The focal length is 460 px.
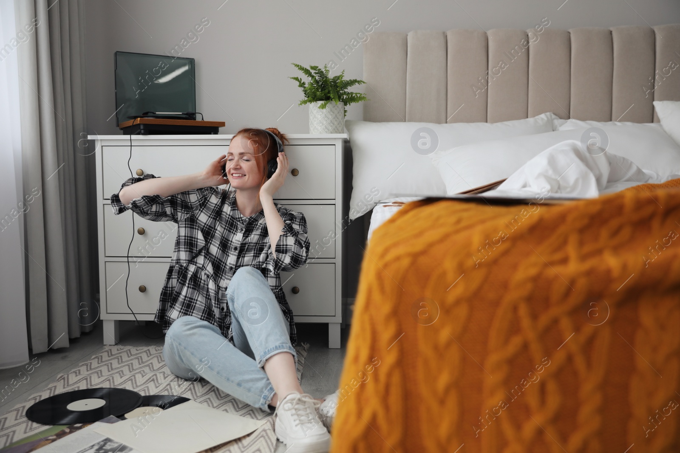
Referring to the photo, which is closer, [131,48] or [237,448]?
[237,448]

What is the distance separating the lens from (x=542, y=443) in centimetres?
47

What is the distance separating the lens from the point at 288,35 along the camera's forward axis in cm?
212

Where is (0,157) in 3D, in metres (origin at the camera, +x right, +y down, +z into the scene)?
(-1.11, -0.23, 1.48)

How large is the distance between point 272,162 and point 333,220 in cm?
31

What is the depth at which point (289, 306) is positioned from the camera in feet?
5.37

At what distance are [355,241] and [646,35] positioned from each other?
1.53 m

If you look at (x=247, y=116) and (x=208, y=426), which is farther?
(x=247, y=116)

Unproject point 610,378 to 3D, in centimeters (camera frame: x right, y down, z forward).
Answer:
(28, 16, 47)

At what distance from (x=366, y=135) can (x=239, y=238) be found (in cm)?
70

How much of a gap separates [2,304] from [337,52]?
1646 millimetres

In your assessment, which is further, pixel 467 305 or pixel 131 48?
pixel 131 48

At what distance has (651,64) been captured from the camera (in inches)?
76.8

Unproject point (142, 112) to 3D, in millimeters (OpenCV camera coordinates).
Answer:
(-933, -537, 2146)

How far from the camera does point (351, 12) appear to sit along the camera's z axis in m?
2.09

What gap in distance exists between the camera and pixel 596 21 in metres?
2.04

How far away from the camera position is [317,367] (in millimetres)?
1526

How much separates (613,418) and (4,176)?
1758mm

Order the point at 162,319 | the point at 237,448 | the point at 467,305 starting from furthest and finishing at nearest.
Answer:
the point at 162,319 > the point at 237,448 > the point at 467,305

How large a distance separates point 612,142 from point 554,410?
1473 mm

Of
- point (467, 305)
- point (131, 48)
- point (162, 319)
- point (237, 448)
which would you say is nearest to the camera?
point (467, 305)

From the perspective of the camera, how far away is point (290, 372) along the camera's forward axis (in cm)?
109

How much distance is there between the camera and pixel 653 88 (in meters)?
1.96
